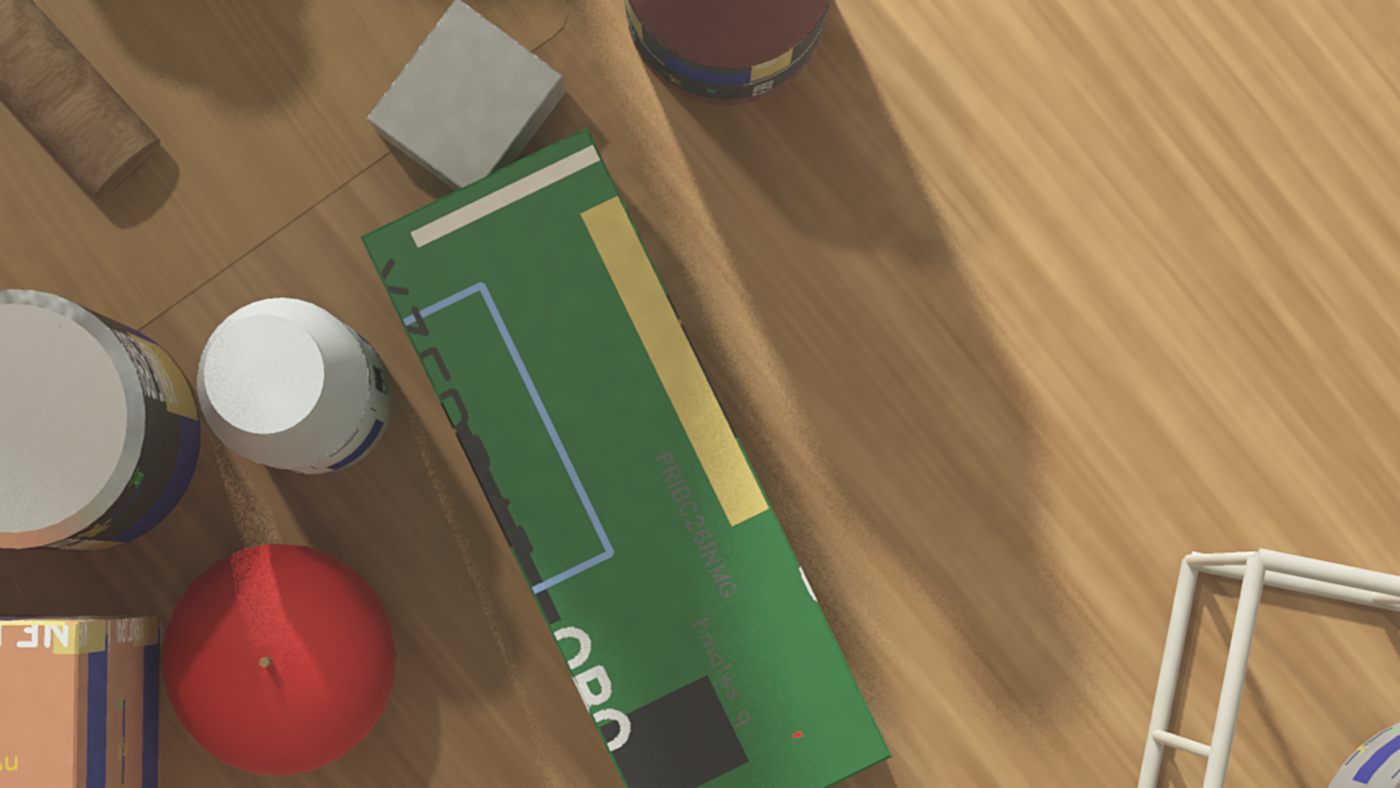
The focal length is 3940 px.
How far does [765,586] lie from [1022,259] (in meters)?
0.139

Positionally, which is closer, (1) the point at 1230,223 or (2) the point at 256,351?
(2) the point at 256,351

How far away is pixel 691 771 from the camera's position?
1.045 m

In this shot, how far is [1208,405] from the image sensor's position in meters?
1.122

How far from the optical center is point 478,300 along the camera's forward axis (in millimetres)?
1051

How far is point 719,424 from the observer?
1.049 metres

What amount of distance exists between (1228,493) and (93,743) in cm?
33.5

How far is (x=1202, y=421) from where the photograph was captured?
112.2 cm

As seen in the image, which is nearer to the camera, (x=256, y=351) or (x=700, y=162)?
(x=256, y=351)

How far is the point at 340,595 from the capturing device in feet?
3.512

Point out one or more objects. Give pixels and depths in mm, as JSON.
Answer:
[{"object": "bottle", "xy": [294, 388], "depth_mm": 987}, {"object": "box", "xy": [622, 482], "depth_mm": 1048}]

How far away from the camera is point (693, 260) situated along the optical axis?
1.123 meters

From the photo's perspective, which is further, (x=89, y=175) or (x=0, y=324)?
(x=89, y=175)

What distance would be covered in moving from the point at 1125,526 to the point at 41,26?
337 millimetres

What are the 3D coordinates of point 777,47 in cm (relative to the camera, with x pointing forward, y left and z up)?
(102.8, -2.0, 9.0)

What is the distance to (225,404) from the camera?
3.237 feet

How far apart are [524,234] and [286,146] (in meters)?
0.105

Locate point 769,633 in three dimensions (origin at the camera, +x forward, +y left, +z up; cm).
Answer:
(104.7, -1.8, -6.4)
